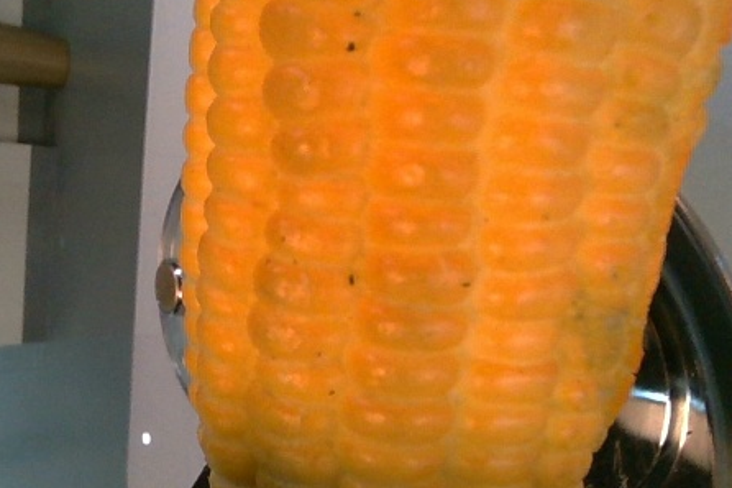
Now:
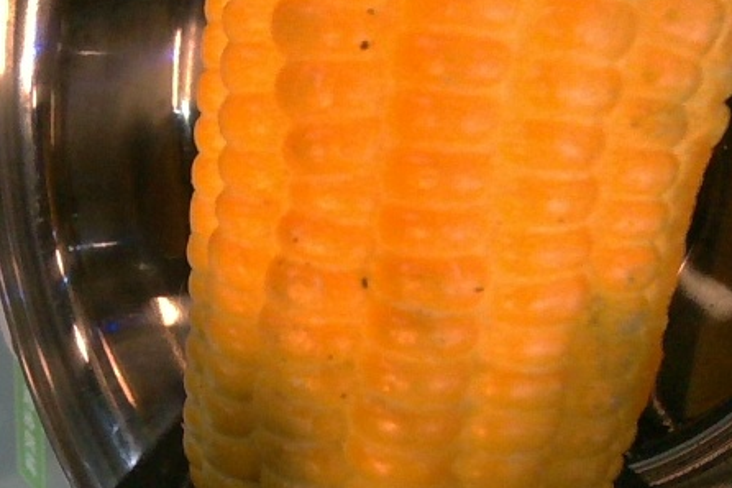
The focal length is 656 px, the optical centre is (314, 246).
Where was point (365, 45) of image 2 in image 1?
moved
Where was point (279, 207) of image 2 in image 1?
moved
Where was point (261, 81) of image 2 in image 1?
moved
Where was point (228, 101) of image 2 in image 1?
moved
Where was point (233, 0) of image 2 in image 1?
moved
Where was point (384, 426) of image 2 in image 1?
moved
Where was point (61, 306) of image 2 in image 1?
hidden
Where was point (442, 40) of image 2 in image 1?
moved
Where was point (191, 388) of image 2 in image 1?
on the gripper
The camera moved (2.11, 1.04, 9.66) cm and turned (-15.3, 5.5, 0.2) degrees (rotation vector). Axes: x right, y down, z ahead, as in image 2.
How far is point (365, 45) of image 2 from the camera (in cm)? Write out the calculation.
Match in image 1: it moved, so can't triangulate
Depth by eye ~ 5.7 cm
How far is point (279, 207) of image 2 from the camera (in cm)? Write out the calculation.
Match in image 1: it moved, so can't triangulate
Depth by eye ~ 6.0 cm
